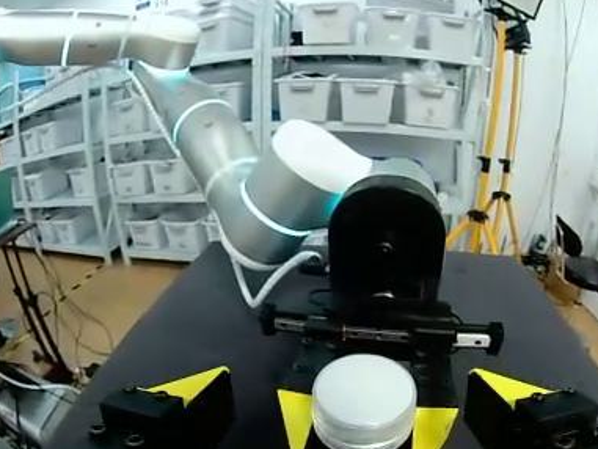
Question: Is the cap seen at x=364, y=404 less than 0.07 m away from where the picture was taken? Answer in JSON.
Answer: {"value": false}

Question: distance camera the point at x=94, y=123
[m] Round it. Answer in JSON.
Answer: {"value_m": 2.00}

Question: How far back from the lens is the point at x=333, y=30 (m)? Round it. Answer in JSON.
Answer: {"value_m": 1.49}

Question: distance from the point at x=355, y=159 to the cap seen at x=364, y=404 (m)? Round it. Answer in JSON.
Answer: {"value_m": 0.29}

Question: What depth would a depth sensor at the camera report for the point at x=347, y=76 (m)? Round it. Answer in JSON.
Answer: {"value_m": 1.92}

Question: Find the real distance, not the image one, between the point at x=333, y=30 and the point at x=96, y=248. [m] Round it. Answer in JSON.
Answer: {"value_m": 2.23}

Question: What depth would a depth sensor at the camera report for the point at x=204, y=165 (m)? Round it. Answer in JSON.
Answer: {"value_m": 0.41}

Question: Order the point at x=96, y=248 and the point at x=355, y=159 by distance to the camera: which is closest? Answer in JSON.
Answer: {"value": "point at x=355, y=159"}

